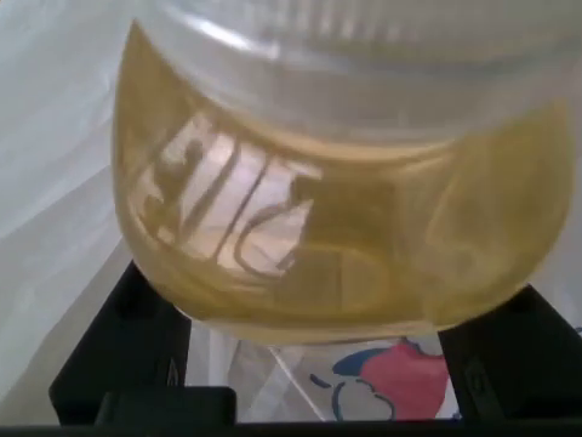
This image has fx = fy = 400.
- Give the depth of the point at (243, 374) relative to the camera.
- 0.151 metres
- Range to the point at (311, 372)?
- 0.153 metres
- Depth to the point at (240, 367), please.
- 0.152 metres
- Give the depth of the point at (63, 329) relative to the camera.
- 0.152 metres
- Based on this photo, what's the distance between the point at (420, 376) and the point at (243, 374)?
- 0.067 metres
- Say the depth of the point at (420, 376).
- 0.151 metres
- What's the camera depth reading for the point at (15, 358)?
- 0.143 metres
